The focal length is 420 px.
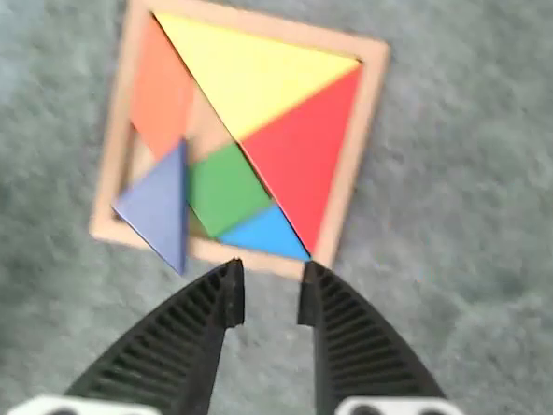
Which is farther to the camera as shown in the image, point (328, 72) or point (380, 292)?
point (380, 292)

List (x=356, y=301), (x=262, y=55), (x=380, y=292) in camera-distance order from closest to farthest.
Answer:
(x=356, y=301) < (x=262, y=55) < (x=380, y=292)

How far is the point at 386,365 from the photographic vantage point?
0.088 m

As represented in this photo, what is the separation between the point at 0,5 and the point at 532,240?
289mm

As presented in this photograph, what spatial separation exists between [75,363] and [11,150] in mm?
117

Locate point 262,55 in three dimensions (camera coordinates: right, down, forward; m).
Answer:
(-0.006, -0.071, 0.197)

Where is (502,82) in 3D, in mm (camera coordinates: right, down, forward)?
(109, -60, 210)

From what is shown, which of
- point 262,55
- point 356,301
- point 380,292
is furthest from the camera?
point 380,292

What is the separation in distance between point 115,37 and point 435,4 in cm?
15.4

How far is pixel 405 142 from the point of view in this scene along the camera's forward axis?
0.698ft

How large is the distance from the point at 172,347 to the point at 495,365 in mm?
206

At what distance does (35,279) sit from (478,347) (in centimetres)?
23.7

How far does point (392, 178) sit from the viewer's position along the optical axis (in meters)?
0.216

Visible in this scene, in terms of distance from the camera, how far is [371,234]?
0.220m

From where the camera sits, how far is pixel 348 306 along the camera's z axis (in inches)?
4.26

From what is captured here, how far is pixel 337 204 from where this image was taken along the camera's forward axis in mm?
209

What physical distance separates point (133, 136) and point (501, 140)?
0.182 metres

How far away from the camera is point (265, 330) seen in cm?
22.7

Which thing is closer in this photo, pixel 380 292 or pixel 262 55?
pixel 262 55

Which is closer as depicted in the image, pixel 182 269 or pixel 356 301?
pixel 356 301

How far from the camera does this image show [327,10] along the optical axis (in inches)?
7.98

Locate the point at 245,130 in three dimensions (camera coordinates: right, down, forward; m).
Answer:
(-0.015, -0.037, 0.201)

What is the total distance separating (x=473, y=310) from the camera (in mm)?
227
